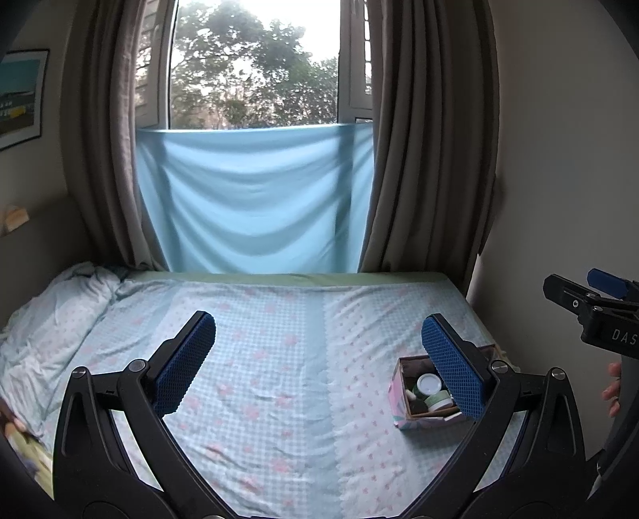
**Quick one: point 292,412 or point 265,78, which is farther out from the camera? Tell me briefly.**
Point 265,78 is farther.

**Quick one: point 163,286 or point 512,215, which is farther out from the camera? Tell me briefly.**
Point 163,286 is farther.

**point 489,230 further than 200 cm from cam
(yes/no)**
no

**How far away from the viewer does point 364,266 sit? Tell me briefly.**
About 111.6 cm.

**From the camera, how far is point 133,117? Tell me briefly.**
Around 74.7 cm.

